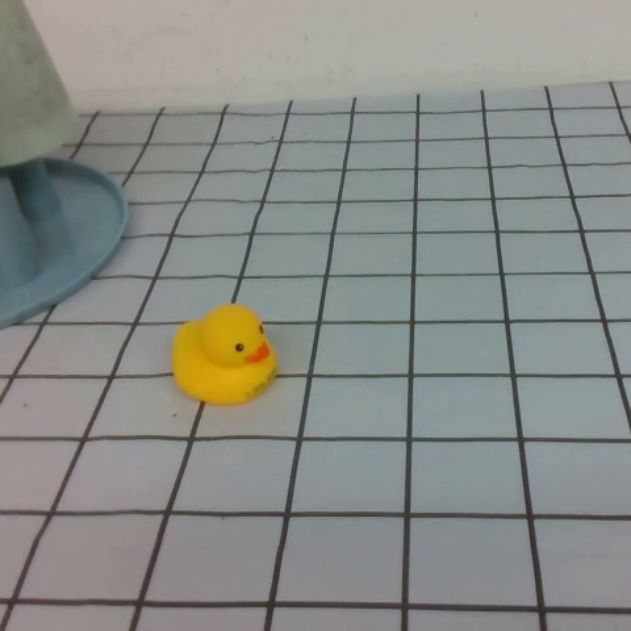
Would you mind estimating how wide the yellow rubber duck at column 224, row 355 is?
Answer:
1.5 inches
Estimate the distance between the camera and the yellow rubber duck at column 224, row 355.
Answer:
11.6 inches
